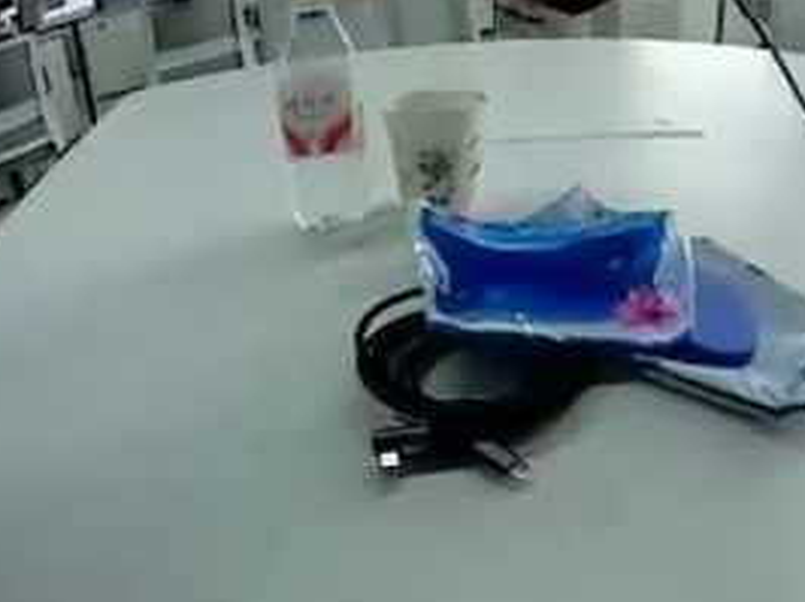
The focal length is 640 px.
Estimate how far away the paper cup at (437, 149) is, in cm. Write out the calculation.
True span ≈ 6.1 cm
Opposite edges: (391, 149), (482, 149)
Span in pixels = 482 - 391 = 91 px
Distance = focal length × true span / span in pixels = 640 × 6.1 / 91 = 42.9 cm
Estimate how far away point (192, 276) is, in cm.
39.7
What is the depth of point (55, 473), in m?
0.258
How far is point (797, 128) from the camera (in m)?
0.650
